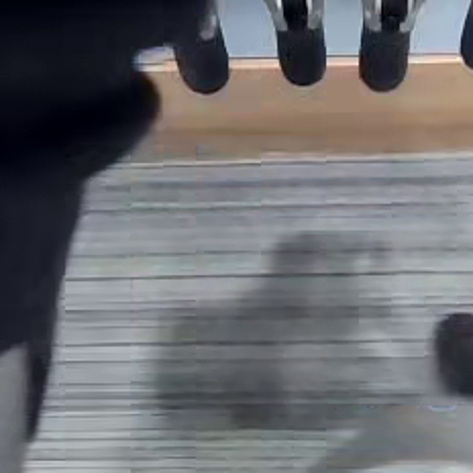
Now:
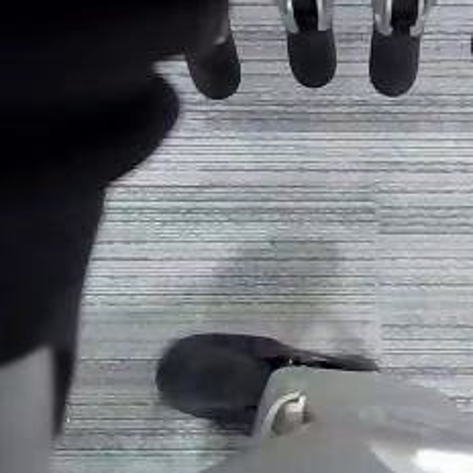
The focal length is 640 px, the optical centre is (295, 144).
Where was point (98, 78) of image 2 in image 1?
on the gripper
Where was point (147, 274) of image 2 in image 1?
out of view
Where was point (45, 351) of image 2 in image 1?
on the gripper
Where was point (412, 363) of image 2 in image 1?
out of view
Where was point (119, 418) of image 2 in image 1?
out of view
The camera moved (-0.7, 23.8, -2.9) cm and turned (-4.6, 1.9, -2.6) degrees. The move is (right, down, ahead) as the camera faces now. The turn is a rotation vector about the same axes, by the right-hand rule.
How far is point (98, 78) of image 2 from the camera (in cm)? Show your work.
Same point in image 1: it moves with the camera, so can't triangulate
Depth by eye ≈ 6.1 cm
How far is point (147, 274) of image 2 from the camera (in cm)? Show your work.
Same point in image 1: out of view, so can't triangulate
Depth by eye ≈ 54.0 cm
